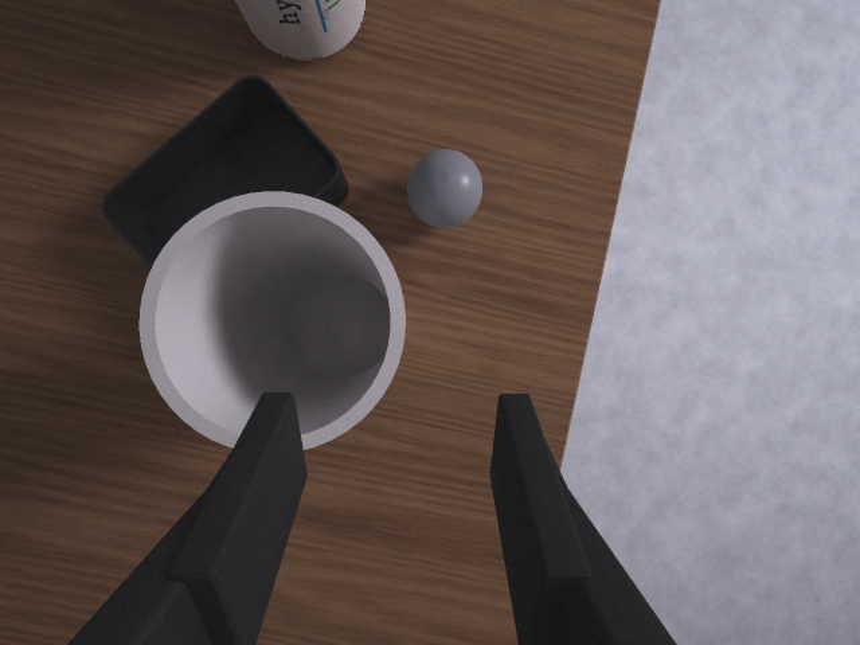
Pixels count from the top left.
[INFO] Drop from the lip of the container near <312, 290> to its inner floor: 12.5 cm
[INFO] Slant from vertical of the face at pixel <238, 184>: 90 deg
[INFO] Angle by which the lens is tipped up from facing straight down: 3 deg
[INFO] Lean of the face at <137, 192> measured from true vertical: 0 deg
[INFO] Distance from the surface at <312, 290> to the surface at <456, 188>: 10.3 cm
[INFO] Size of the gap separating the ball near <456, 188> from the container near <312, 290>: 4.0 cm
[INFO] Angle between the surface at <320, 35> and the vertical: 0 deg
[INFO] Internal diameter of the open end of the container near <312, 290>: 7.1 cm
